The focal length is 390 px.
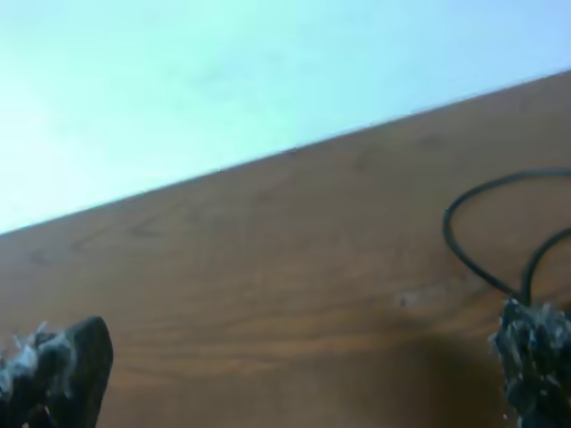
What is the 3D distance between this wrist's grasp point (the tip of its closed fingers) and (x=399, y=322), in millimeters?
245

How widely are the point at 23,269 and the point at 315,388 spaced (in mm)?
522

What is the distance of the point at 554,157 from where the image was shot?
39.5 centimetres

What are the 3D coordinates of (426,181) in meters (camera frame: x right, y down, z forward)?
(0.160, -0.037, 0.435)

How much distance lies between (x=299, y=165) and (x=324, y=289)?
231 mm

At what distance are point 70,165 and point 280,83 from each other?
0.373 metres

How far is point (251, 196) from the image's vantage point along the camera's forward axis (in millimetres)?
534

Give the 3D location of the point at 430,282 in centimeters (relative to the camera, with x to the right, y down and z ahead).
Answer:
(12.6, 6.0, 33.4)

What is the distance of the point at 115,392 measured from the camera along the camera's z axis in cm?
35.9

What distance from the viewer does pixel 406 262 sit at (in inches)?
14.12

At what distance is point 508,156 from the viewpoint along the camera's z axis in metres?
0.419

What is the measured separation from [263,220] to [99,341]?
39.3 cm

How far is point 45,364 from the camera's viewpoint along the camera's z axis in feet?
0.239

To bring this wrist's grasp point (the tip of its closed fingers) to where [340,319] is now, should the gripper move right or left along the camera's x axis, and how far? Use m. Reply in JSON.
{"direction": "right", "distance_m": 0.047}

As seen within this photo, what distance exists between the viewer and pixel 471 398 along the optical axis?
0.255 meters

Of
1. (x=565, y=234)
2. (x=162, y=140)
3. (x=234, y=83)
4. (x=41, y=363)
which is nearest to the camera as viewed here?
(x=41, y=363)

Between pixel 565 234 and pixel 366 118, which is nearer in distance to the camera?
pixel 565 234

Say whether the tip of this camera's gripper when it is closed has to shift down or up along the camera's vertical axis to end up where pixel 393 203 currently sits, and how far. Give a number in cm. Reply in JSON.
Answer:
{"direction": "up", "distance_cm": 4.6}

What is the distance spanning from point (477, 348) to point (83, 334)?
277 millimetres

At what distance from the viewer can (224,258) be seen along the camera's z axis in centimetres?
45.3

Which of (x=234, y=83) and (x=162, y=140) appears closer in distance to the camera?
(x=234, y=83)

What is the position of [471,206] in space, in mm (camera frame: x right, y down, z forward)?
(188, -8, 384)

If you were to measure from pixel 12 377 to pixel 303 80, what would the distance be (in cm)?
50.6

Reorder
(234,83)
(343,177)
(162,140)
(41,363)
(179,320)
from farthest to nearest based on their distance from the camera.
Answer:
(162,140)
(234,83)
(343,177)
(179,320)
(41,363)

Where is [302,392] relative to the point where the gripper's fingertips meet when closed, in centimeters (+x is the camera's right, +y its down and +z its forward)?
(1.2, 10.4, 20.3)

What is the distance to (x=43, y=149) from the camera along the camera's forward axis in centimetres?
61.4

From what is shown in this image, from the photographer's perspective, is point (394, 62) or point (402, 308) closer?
point (402, 308)
